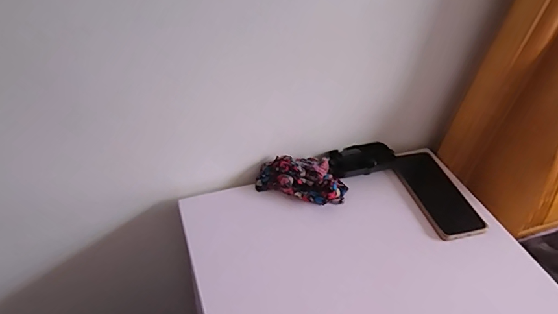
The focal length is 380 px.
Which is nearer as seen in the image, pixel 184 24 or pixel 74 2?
pixel 74 2

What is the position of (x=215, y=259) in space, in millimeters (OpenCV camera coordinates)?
(-89, 143, 531)

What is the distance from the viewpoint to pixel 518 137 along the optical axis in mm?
580

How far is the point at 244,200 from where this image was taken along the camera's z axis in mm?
565

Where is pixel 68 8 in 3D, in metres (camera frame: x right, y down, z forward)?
(-0.154, -0.109, 0.278)

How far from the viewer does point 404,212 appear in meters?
0.553

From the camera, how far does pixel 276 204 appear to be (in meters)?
0.566

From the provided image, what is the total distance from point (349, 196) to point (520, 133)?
278 millimetres

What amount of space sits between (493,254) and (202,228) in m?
0.396

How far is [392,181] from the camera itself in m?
0.593

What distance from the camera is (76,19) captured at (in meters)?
0.299

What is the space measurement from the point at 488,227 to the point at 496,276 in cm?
8.1

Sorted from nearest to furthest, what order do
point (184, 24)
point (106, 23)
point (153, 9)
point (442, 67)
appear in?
point (106, 23) < point (153, 9) < point (184, 24) < point (442, 67)

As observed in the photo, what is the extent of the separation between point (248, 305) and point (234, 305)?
0.060 feet

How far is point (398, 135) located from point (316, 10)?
26.1cm

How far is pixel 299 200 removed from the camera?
1.855ft

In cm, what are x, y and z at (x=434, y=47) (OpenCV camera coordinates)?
(22.8, -16.0, 55.7)

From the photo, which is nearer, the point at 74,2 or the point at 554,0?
the point at 74,2

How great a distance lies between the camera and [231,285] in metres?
0.523

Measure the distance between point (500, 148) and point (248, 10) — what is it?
17.71 inches

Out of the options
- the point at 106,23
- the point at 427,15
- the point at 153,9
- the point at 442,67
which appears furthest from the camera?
the point at 442,67

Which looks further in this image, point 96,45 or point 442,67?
point 442,67

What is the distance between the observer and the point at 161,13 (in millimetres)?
390
